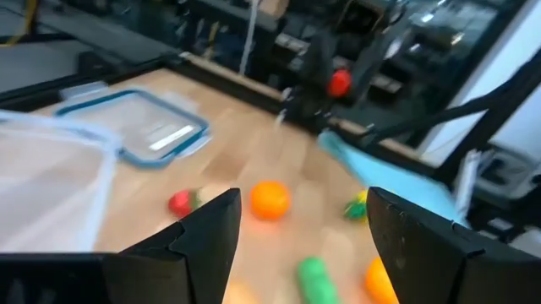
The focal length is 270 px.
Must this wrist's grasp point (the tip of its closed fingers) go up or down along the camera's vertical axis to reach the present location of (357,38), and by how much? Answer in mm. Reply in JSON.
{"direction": "up", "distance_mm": 168}

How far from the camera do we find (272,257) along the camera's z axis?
31.5 centimetres

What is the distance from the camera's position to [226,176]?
0.405 metres

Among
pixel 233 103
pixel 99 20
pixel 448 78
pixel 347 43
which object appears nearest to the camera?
pixel 347 43

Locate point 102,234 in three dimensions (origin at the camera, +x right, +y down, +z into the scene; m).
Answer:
(-0.164, 0.077, 0.261)

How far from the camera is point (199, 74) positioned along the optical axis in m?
0.663

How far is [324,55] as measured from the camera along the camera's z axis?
0.319m

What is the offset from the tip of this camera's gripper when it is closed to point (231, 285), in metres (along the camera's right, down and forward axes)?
(-0.046, 0.093, 0.123)

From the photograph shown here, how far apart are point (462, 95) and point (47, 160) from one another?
354.0cm

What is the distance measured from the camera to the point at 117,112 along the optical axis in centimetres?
42.3

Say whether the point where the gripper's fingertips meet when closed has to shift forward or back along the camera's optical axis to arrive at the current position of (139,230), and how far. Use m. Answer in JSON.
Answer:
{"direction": "forward", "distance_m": 0.169}

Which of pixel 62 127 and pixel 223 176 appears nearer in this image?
pixel 62 127

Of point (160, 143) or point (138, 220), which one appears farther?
point (160, 143)

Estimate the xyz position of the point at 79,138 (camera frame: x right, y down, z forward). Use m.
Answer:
(-0.196, -0.016, 0.275)

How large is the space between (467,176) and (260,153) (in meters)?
0.458

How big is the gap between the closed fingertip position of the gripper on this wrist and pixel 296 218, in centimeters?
28.7

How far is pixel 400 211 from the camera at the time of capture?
84 mm

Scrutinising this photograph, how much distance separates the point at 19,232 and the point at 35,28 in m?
3.055

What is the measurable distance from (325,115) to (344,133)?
67 millimetres

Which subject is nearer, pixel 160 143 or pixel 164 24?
pixel 160 143

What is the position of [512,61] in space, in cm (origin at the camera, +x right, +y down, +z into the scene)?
(226.1, -88.2, 255.3)

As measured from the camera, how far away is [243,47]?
930 mm

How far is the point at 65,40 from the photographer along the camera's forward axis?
8.305ft

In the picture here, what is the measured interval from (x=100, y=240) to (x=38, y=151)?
0.149m

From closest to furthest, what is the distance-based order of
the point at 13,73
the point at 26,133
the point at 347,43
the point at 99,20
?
the point at 26,133 < the point at 347,43 < the point at 13,73 < the point at 99,20

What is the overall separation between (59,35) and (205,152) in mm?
3096

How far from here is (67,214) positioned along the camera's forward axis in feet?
0.868
